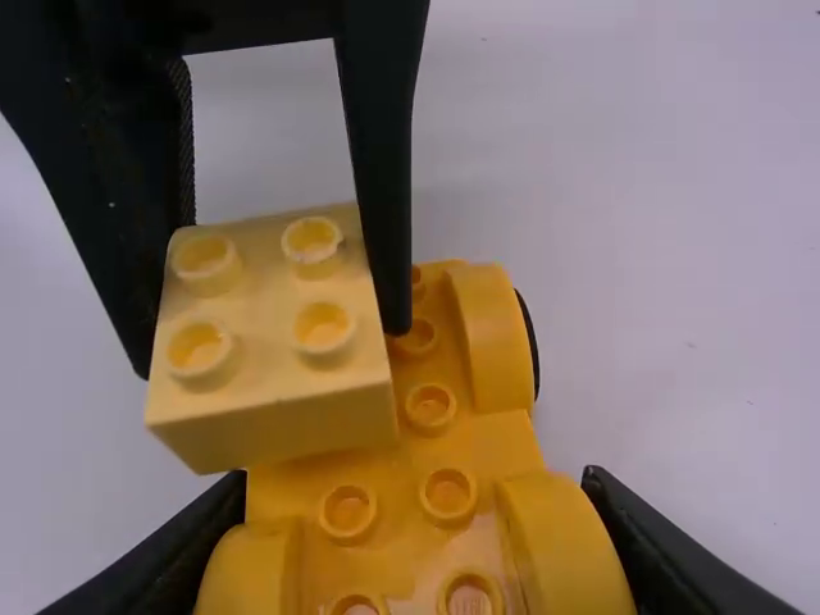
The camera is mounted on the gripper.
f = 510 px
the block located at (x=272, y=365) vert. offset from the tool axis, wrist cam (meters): up: 0.036
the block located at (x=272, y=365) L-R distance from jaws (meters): left: 0.020
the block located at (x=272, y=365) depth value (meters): 0.069
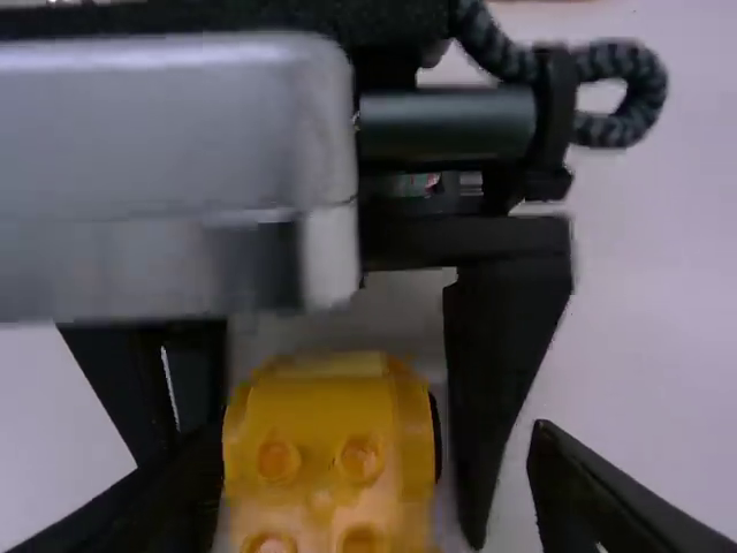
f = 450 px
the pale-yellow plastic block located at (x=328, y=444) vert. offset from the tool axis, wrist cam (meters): up: 0.003
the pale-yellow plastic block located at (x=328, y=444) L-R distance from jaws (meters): left: 0.009
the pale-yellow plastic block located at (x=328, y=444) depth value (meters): 0.091
